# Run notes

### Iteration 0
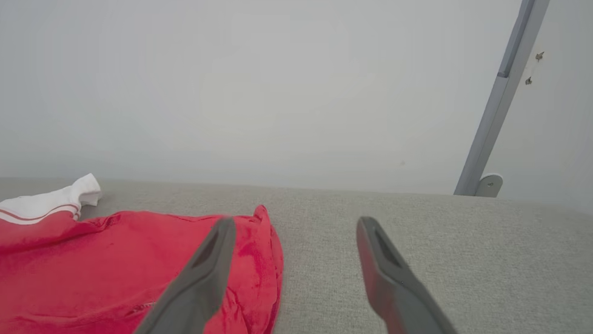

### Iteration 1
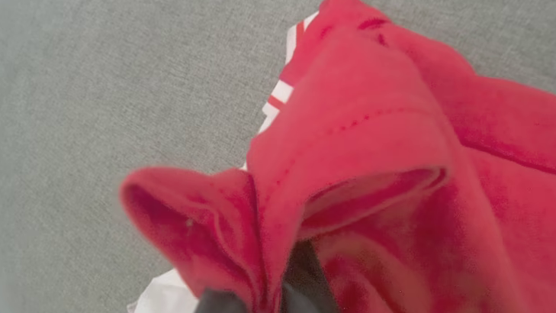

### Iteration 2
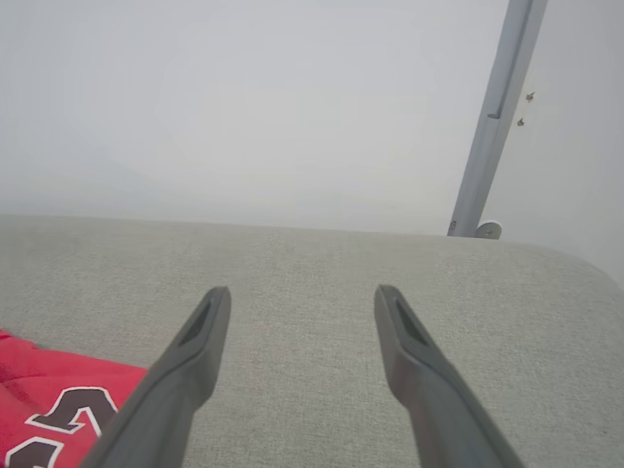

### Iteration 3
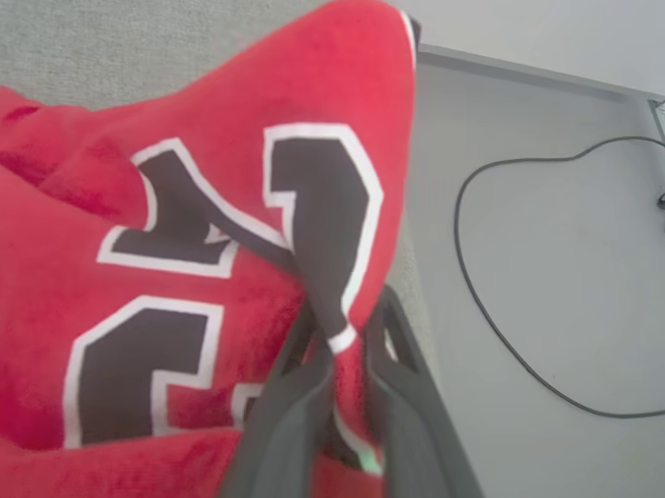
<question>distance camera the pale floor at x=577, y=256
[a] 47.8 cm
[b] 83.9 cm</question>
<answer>[b]</answer>
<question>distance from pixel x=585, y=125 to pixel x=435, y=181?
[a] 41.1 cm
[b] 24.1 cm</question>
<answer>[a]</answer>
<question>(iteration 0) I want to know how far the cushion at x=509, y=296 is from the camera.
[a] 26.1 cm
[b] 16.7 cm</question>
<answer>[a]</answer>
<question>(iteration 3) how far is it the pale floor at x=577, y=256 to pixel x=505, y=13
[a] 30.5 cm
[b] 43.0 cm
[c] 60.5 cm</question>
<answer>[b]</answer>
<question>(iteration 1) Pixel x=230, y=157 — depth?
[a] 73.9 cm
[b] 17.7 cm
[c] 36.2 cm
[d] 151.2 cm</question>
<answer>[b]</answer>
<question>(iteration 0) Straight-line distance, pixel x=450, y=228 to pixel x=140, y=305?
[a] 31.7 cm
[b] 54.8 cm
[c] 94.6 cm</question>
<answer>[a]</answer>
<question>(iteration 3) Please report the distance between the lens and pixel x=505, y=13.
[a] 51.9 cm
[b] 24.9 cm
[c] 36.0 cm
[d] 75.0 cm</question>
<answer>[d]</answer>
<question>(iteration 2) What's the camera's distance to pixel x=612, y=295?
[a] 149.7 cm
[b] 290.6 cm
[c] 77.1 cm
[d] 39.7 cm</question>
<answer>[d]</answer>
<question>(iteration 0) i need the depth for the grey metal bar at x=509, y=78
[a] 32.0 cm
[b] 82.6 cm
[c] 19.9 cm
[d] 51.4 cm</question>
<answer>[d]</answer>
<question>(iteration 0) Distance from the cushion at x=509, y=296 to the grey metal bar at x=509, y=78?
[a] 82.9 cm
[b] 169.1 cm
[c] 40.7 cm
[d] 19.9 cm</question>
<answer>[c]</answer>
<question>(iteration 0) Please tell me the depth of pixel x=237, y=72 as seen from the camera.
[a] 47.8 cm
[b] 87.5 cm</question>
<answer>[a]</answer>
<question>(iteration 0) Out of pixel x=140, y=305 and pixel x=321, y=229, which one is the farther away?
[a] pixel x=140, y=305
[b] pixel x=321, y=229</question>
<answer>[b]</answer>
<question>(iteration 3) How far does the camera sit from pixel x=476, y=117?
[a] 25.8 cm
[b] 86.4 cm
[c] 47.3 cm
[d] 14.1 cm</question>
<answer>[b]</answer>
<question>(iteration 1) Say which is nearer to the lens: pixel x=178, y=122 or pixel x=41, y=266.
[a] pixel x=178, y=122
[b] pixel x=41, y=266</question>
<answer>[a]</answer>
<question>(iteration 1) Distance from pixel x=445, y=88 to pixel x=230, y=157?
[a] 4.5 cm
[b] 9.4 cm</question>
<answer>[b]</answer>
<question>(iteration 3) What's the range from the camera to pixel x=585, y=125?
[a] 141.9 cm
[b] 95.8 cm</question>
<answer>[b]</answer>
